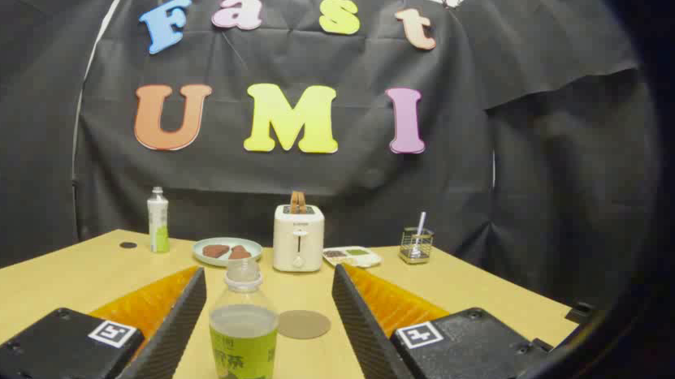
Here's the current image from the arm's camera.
* **nearer the camera, the round brown coaster near 303,323 or the pale plate near 204,251:** The round brown coaster.
* **sensor-to-small flat tray near 352,256 distance:** 70.6 cm.
* **pixel 231,222 distance from lens:** 81.5 cm.
